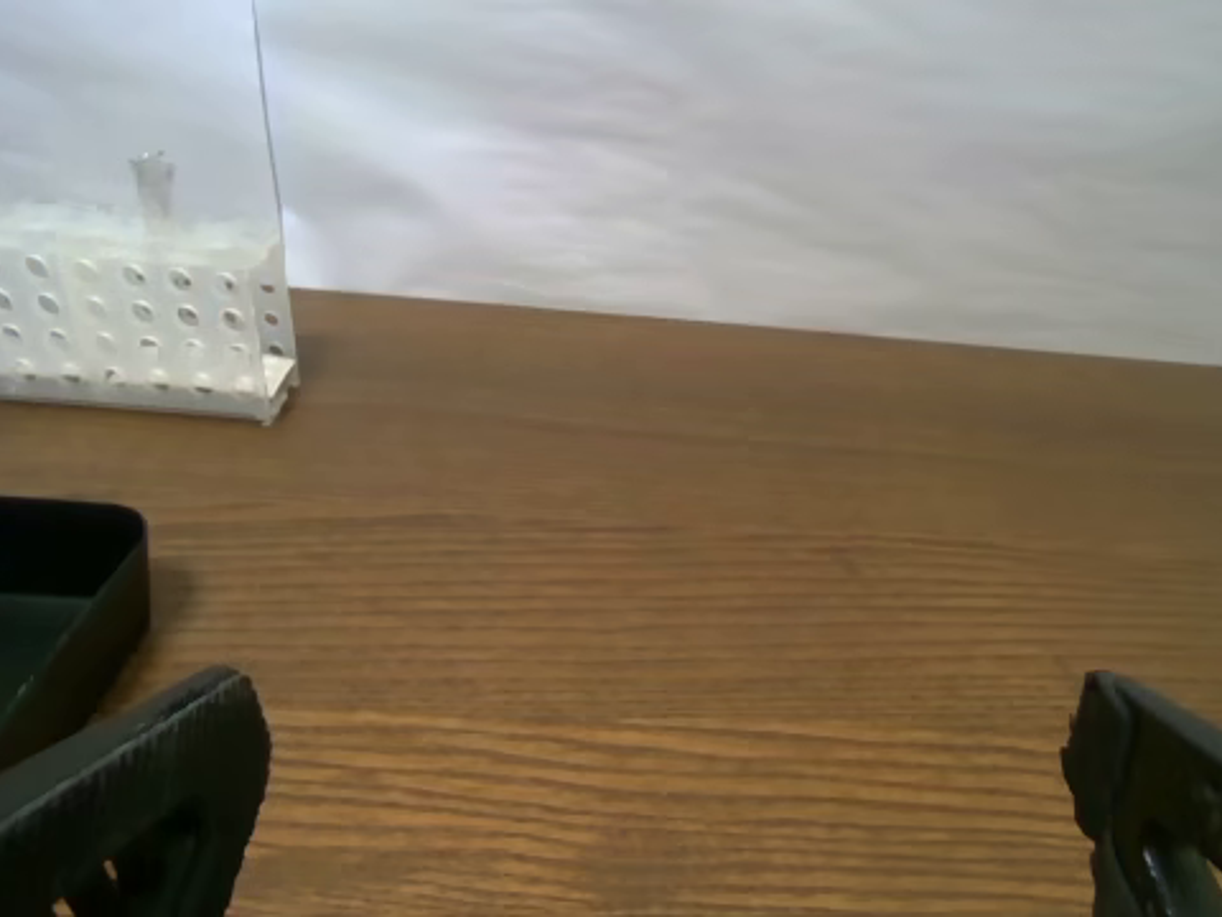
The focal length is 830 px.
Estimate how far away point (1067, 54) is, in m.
0.539
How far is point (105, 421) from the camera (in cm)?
43.2
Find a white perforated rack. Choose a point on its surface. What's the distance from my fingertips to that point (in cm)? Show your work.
Where the fingertips would meet: pixel (671, 713), depth ≈ 9.8 cm
White perforated rack: pixel (52, 304), depth ≈ 40.9 cm
Ahead = object depth - fingertip depth = 40.9 - 9.8 = 31.1 cm
Right of the fingertips ≈ -30.6 cm
Down from the fingertips ≈ -11.0 cm
Straight-line distance = √(ahead² + right² + down²) = √(31.1² + (-30.6)² + (-11.0)²) = 45.0 cm
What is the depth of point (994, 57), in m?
0.539
